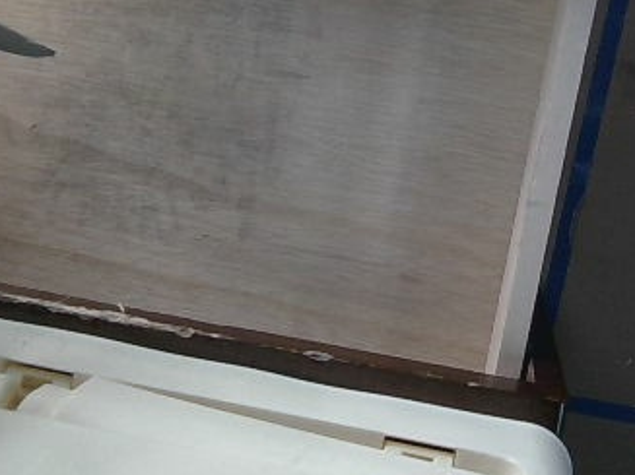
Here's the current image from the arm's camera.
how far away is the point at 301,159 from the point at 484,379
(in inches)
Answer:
5.0in
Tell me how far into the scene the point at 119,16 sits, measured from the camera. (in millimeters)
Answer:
379mm from the camera.
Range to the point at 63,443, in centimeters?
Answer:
Somewhere near 23.4cm.
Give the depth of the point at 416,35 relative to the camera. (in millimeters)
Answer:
360mm from the camera.
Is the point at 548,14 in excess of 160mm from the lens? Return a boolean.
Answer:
true
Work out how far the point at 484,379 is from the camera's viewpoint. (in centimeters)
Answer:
Looks like 29.5cm.
